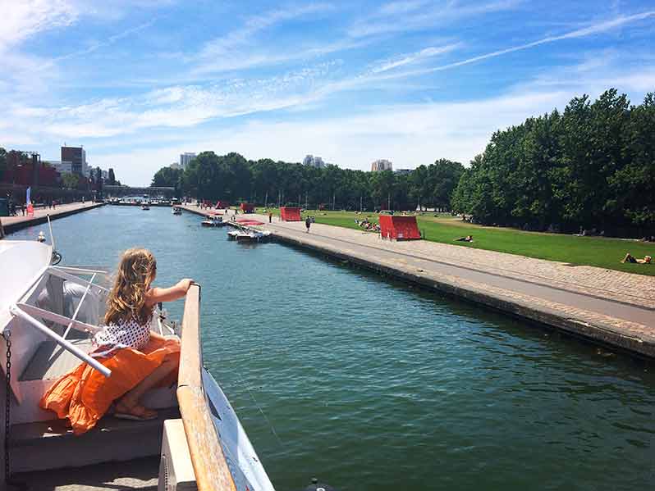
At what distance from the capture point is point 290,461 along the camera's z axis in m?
8.53

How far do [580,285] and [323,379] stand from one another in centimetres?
1366

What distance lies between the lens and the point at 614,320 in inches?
607

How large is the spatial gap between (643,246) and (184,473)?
45.5 meters

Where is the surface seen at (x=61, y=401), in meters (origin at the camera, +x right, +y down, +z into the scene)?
(-2.28, 1.34, 4.73)

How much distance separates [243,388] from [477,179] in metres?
70.6

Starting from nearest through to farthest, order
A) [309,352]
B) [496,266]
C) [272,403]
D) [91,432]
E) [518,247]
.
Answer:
[91,432] < [272,403] < [309,352] < [496,266] < [518,247]

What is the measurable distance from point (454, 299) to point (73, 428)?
1802 centimetres

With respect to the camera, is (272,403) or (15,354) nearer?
(15,354)

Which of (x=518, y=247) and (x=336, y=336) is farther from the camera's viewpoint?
(x=518, y=247)

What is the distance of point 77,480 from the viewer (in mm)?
4633

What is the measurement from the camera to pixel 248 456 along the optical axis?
540 cm

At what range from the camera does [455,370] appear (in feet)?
43.0

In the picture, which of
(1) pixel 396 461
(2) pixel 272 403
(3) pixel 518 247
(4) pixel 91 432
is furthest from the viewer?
(3) pixel 518 247

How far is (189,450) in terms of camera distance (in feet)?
9.83

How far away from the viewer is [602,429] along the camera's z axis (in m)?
10.0

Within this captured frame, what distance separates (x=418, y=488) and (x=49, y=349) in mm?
5296

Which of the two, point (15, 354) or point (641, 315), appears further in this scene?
point (641, 315)

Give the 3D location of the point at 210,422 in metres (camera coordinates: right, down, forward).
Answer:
(-0.65, 0.98, 3.06)

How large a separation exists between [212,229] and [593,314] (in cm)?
5446

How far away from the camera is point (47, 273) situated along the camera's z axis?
7.27 meters

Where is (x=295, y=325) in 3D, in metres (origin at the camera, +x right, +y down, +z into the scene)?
(-1.01, 2.50, 17.14)

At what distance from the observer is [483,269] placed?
26484 millimetres
